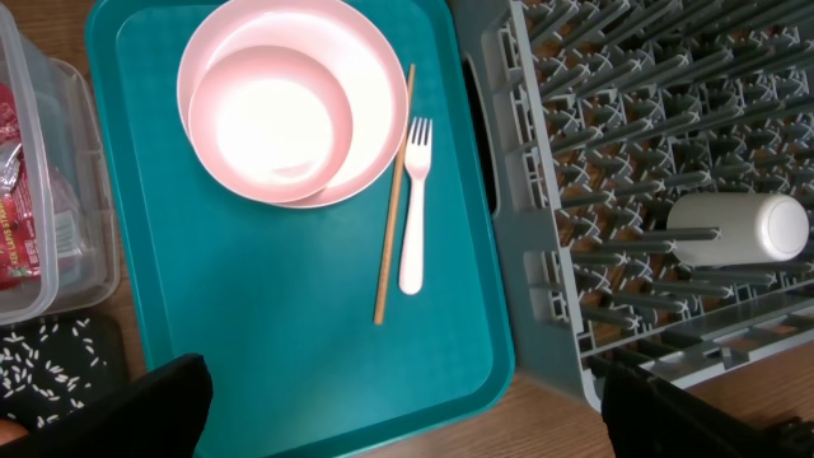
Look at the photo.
Would you be wrong to say the teal tray located at (256, 272) is in neither the centre nor the right of the picture? Answer in JSON.
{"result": "no"}
For someone standing in front of the camera and facing it, is the teal tray located at (256, 272) to their right or left? Answer in JSON.
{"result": "right"}
